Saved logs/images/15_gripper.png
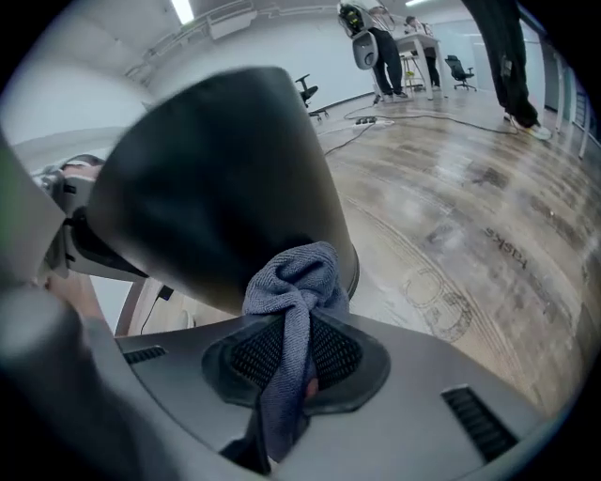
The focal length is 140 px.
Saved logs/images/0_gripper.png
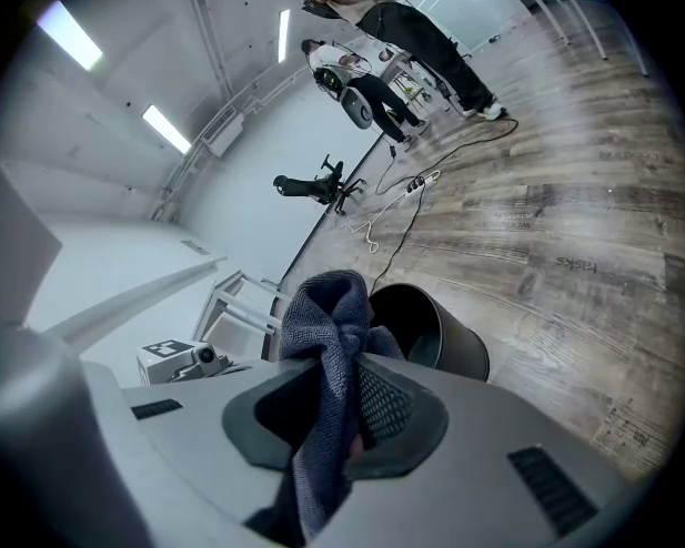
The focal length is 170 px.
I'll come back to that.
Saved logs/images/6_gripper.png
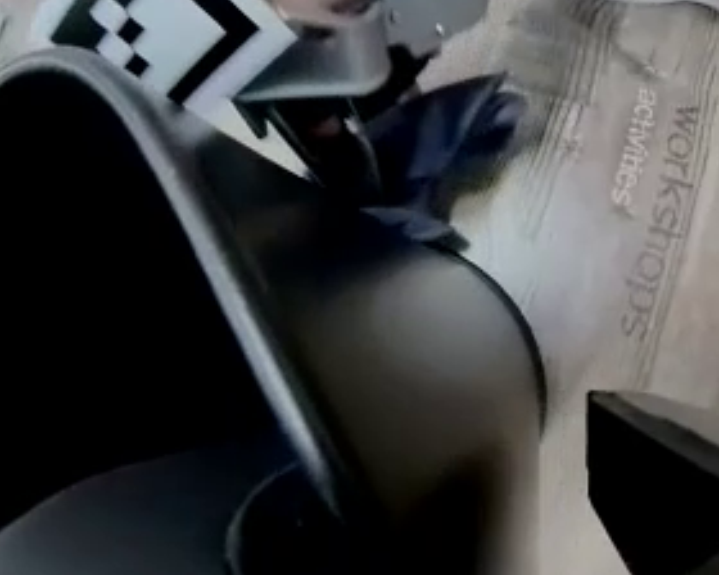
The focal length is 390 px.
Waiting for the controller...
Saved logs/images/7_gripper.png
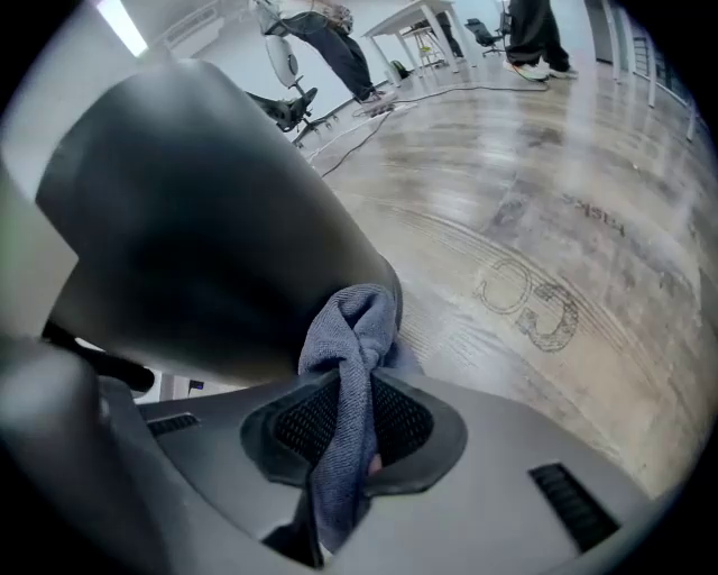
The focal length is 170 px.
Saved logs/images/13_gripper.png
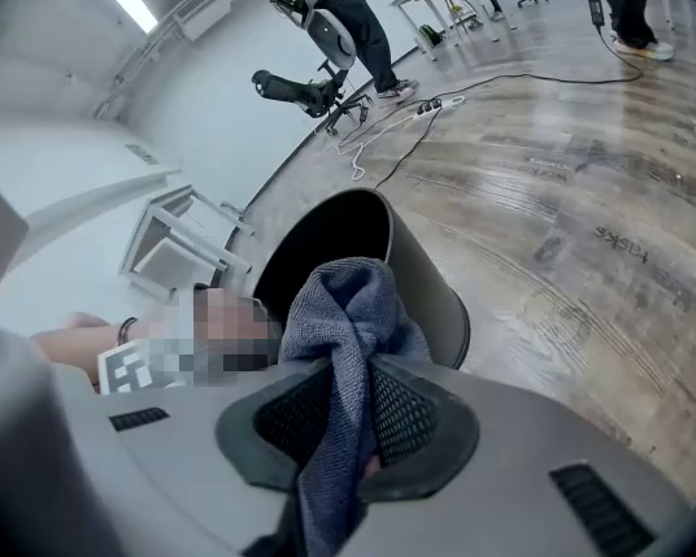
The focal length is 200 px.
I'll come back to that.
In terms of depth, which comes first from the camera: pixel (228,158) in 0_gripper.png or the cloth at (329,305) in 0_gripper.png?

cloth at (329,305) in 0_gripper.png

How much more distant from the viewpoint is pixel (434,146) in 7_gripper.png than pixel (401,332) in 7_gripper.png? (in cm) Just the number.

13.0

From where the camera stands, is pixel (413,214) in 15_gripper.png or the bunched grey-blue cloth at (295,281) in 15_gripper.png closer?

bunched grey-blue cloth at (295,281) in 15_gripper.png

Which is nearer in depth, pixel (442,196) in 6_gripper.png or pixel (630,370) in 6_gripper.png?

pixel (630,370) in 6_gripper.png

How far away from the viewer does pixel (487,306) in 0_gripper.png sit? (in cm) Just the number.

35.0

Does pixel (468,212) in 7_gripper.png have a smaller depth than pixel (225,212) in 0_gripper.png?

yes

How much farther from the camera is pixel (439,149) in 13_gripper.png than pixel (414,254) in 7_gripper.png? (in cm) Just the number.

32.4

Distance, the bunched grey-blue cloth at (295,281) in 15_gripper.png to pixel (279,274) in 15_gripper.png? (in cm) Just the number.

1.5

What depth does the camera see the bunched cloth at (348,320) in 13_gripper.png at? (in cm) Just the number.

10.7

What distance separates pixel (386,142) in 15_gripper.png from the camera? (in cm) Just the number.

47.0

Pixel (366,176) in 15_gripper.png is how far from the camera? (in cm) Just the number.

37.1

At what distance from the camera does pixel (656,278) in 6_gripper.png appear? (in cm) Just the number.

22.6

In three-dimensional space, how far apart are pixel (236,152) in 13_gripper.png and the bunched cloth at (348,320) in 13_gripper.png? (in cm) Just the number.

372.0

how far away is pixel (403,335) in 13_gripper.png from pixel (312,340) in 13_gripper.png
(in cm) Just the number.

5.6

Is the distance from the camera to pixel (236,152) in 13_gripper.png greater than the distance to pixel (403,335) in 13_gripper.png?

yes

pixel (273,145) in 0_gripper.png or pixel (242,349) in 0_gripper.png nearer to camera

pixel (242,349) in 0_gripper.png

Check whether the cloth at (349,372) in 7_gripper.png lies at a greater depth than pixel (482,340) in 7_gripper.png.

no

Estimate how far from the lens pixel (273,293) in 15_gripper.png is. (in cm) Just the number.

10.1

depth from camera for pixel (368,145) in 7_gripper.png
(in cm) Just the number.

51.0

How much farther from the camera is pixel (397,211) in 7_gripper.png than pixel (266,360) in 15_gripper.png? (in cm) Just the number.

20.0

